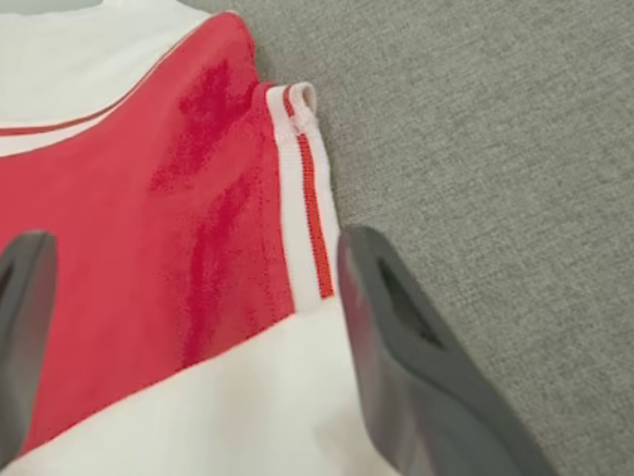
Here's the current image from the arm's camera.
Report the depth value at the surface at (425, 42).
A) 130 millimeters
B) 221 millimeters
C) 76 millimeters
B
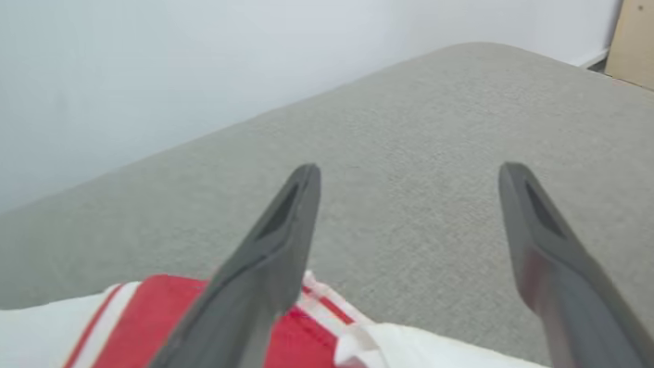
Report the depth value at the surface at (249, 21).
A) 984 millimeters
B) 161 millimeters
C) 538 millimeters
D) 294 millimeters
C
